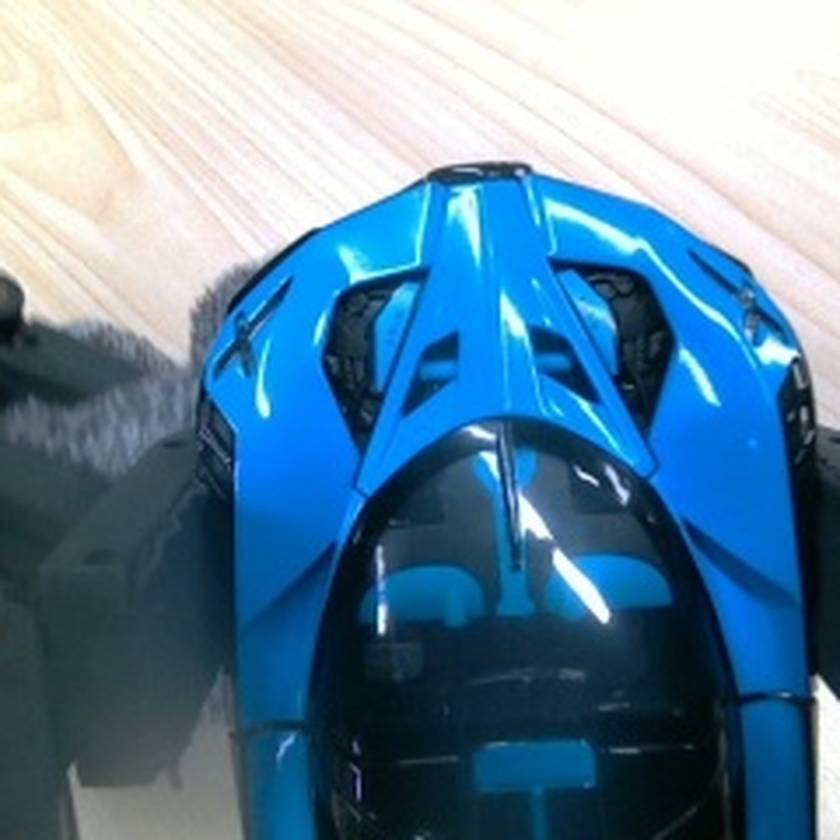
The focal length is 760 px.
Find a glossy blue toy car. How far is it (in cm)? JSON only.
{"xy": [505, 414], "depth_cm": 6.9}
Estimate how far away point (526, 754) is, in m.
0.063
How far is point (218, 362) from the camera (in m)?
0.074
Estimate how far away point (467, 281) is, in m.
0.075
